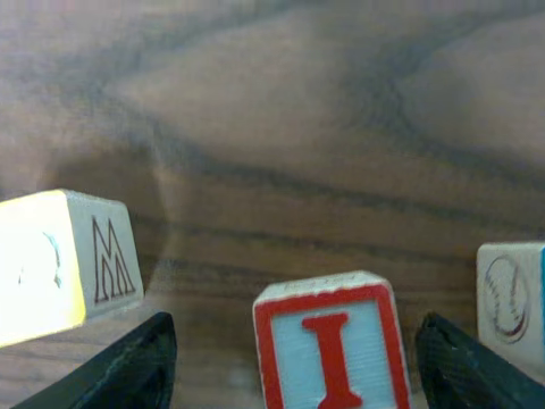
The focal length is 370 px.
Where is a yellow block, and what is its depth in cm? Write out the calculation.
Location: (24, 267)
Edges: (18, 198), (51, 333)
Apparent span = sqrt((51 - 18)**2 + (333 - 198)**2) = 139 px
True span ~ 3.0 cm
Depth = focal length * true span / apparent span = 370 * 3.0 / 139 = 8.0 cm
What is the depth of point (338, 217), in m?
0.109
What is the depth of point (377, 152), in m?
0.111
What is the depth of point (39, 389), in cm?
10.5
